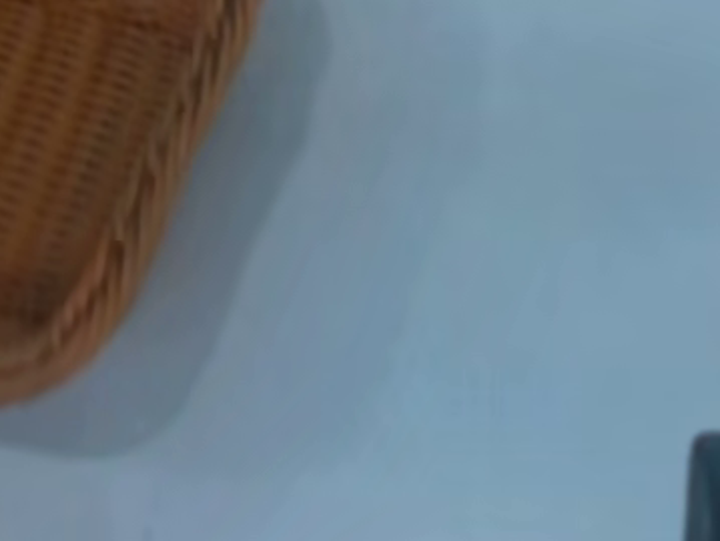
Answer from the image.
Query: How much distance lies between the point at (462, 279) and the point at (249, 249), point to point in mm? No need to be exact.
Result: about 78 millimetres
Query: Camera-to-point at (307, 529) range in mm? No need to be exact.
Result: about 409 millimetres
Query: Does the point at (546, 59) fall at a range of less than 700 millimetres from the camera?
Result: yes
